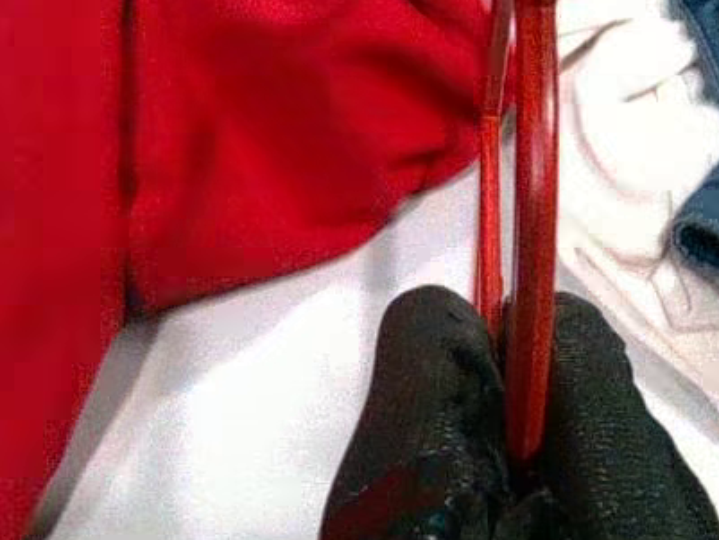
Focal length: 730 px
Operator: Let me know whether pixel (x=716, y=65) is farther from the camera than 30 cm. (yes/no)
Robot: no
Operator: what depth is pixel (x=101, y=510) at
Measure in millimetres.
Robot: 159 mm
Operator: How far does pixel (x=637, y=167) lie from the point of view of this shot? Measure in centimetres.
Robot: 21.0 cm
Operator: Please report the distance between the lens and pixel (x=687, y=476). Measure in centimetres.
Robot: 6.3 cm
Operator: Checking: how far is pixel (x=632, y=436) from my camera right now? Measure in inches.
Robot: 2.5 in
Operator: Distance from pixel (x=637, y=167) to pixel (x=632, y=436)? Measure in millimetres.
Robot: 164 mm
